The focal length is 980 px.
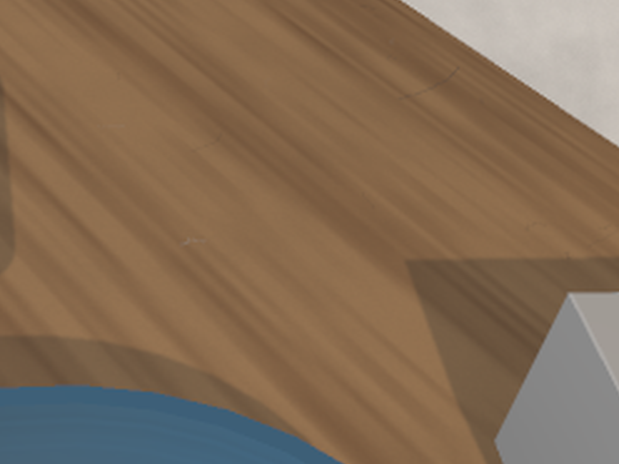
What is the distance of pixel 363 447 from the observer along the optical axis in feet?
0.54

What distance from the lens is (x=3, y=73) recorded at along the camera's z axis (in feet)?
0.75

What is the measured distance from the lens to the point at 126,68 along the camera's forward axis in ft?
0.78

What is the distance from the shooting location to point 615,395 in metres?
0.13

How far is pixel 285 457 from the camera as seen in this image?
0.13m
